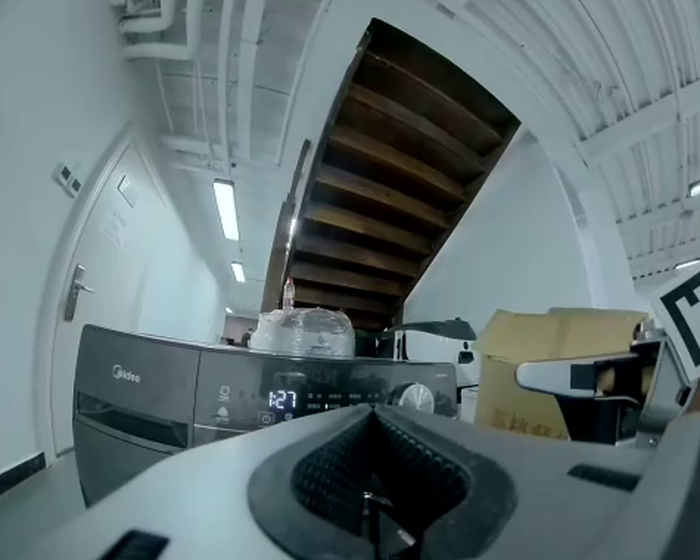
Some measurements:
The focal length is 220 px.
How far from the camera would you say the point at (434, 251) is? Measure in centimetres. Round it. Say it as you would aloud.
one hundred ninety-three centimetres
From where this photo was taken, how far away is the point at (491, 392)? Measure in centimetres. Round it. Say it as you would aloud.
sixty-seven centimetres
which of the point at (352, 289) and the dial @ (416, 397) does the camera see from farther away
the point at (352, 289)
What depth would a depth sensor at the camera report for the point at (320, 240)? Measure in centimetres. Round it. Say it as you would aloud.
one hundred eighty-one centimetres
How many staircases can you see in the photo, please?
One staircase.
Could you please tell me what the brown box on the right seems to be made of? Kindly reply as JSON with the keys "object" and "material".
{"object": "brown box", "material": "cardboard"}
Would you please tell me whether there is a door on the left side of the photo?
Yes, there is a white door on the left side.
